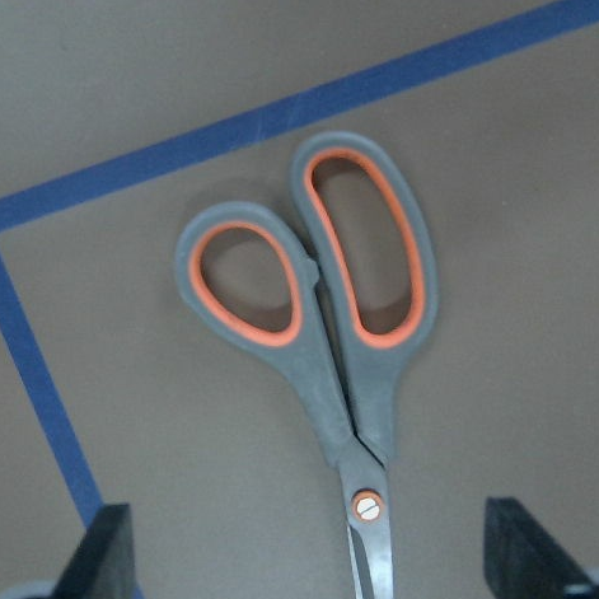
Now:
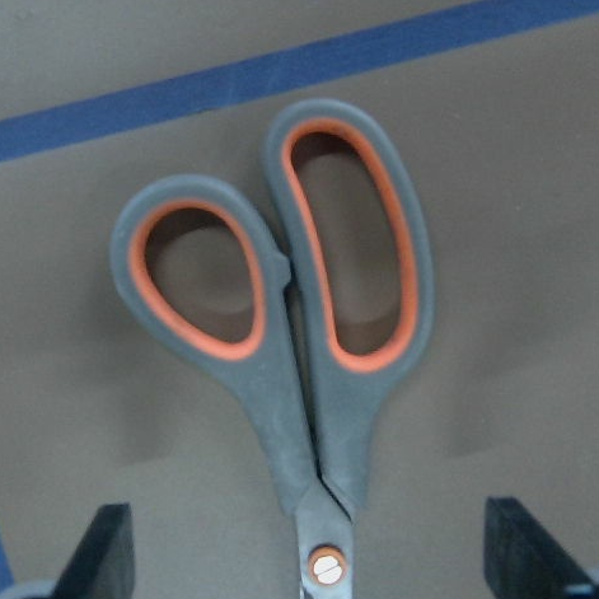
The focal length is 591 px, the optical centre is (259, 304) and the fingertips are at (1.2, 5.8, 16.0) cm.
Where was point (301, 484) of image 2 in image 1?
[341, 441]
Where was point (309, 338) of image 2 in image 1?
[338, 324]
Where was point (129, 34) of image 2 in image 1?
[173, 92]
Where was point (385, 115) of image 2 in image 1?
[386, 138]
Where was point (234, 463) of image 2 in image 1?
[285, 429]
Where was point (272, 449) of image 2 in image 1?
[315, 415]
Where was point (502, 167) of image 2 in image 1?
[488, 170]
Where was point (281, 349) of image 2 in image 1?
[316, 334]
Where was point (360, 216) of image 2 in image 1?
[372, 222]
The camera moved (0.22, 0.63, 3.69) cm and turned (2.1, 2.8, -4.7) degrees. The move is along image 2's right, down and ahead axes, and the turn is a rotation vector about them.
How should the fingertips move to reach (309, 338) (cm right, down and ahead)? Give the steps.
In image 1: (338, 324)
Lens distortion: small, but there's too little parallax to triangulate reliably
Estimated depth ≈ 15.2 cm
Right of the camera = (x - centre x) · depth / focal length = (309 - 259) · 15.2 / 591 = 1.3 cm
Down from the camera = (y - centre y) · depth / focal length = (338 - 304) · 15.2 / 591 = 0.9 cm
Offset = (right, down, depth) - fingertips = (1.3, 0.9, 15.2) - (1.2, 5.8, 16.0) = (0.1, -4.9, -0.8) cm
Would closing now pinch that exact spot? no
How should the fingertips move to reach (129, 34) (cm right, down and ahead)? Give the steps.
In image 1: (173, 92)
Lens distortion: small
Without the rotation = (173, 92) rotated by (-2.1, -2.8, 4.7) degrees = (161, 107)
Disparity in y = 107 - 34 = 73 px
Pixels from centre = 107 - 304 = -197 px
Depth = (focal length · move down - pixels from centre · move ahead) / disparity = (591 · 0.63 - (-197) · 3.69) / 73 = (372.33 - (-726.93)) / 73 = 1099.26 / 73 = 15.1 cm
Right of the camera = (x - centre x) · depth / focal length = (129 - 259) · 15.1 / 591 = -3.3 cm
Down from the camera = (y - centre y) · depth / focal length = (34 - 304) · 15.1 / 591 = -6.9 cm
Offset = (right, down, depth) - fingertips = (-3.3, -6.9, 15.1) - (1.2, 5.8, 16.0) = (-4.5, -12.7, -0.9) cm
Would closing now pinch that exact spot? no
